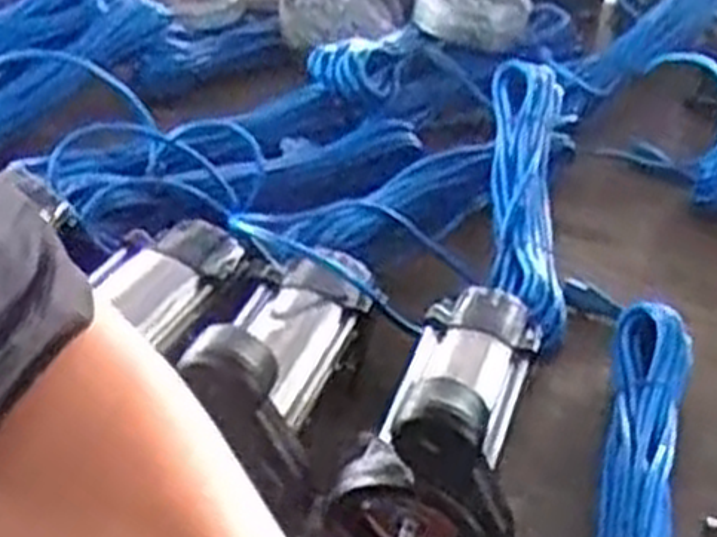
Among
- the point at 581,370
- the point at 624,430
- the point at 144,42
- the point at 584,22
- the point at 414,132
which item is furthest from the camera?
the point at 584,22

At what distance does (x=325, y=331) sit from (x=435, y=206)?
24.8 centimetres

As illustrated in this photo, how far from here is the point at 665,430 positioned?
32.73 inches

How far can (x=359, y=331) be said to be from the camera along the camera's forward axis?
2.896 ft

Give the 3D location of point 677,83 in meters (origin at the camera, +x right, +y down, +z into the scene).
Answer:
(0.374, -0.217, 1.302)

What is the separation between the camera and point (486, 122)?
1.232 m

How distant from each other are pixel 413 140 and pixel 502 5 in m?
0.358

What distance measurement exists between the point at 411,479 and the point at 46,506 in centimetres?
34.6

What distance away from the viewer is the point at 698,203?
1133 millimetres

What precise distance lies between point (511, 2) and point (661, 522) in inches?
33.52

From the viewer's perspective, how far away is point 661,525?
0.752m

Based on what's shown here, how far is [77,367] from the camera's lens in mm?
404

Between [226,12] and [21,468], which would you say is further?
[226,12]

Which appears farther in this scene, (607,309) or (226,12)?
(226,12)

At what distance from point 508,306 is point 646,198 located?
0.336 meters

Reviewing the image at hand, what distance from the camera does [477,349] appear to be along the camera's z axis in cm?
85.2

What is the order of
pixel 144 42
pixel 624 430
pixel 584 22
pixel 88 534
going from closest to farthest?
1. pixel 88 534
2. pixel 624 430
3. pixel 144 42
4. pixel 584 22

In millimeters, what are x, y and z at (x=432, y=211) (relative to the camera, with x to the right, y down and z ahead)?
(71, -54, 1081)

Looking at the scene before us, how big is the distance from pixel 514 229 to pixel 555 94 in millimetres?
267

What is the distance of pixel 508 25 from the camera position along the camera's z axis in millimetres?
1419

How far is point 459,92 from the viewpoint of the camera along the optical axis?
128.9cm

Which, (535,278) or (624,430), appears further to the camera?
(535,278)

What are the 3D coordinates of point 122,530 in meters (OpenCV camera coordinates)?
(-0.076, 0.085, 0.377)
